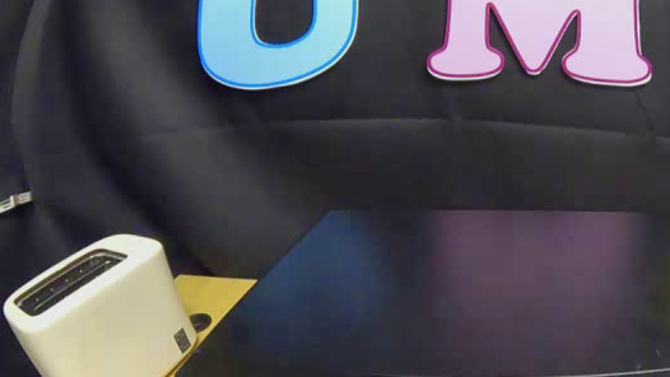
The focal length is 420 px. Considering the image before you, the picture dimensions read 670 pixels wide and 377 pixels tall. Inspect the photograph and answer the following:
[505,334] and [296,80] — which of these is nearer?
[505,334]

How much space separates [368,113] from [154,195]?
0.48m

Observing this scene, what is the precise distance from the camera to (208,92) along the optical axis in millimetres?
733

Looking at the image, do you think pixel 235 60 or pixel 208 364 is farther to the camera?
pixel 235 60

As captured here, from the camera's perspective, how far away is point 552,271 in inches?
8.50

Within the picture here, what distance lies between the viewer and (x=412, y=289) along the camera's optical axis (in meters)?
0.23

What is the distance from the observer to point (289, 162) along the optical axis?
729 mm

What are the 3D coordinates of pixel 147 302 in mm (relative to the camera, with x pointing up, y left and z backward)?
(-135, 232, -440)

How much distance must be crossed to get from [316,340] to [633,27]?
68.0cm

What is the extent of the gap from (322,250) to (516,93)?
463mm

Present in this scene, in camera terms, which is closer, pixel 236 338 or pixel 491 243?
pixel 236 338

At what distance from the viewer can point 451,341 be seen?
0.568 feet

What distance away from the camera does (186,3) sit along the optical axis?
697mm

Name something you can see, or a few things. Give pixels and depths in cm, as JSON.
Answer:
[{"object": "toaster oven", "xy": [497, 313], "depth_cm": 18.8}]

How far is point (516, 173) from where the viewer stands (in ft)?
2.05

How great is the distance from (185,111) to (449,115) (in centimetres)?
48.5

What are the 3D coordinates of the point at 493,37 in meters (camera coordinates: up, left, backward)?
(0.276, -0.222, -0.578)

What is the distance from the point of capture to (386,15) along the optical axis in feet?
2.01
